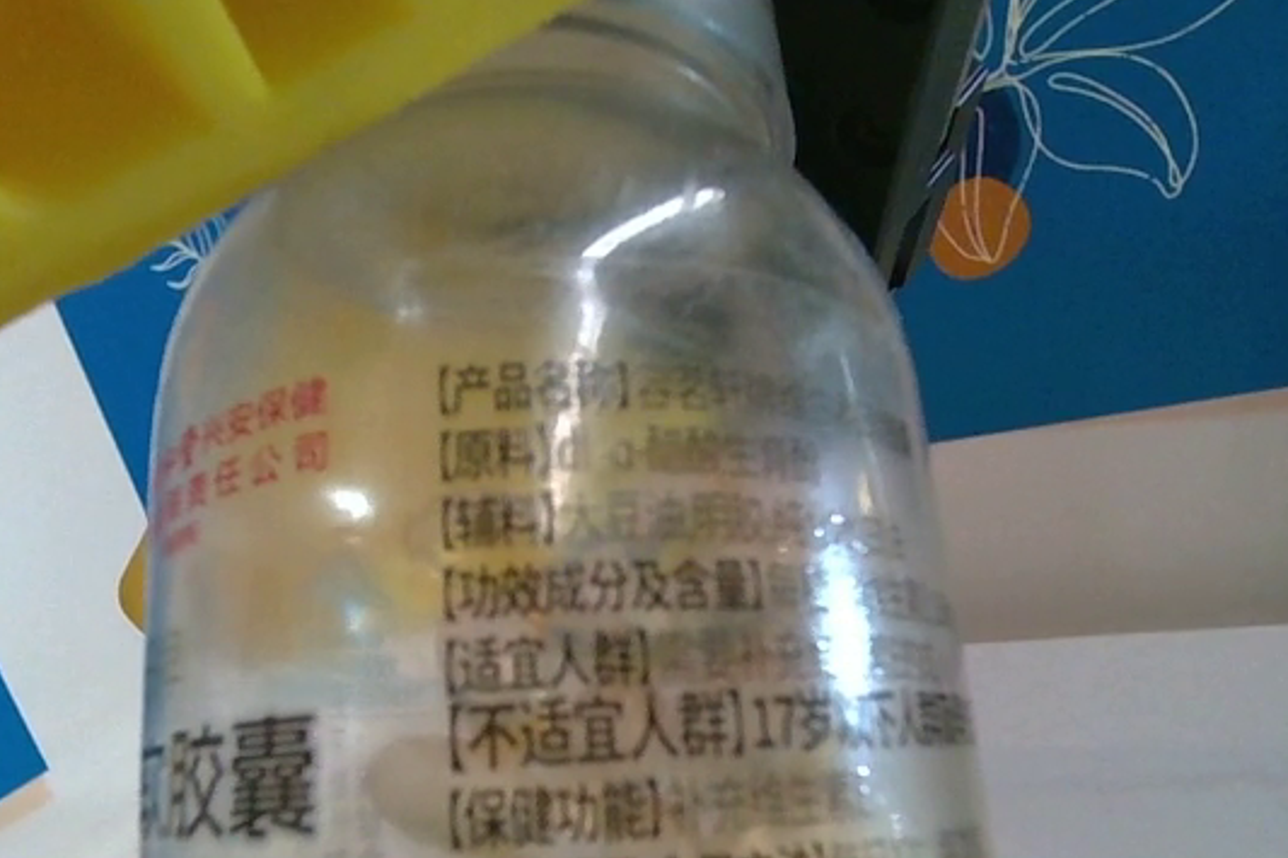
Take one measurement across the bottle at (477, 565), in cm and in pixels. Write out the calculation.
Real size ≈ 4.8 cm
Endpoints: (153, 565), (941, 565)
Apparent size = 941 − 153 = 788 px
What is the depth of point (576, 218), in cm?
5.5
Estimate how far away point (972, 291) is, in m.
0.608
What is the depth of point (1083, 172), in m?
0.556
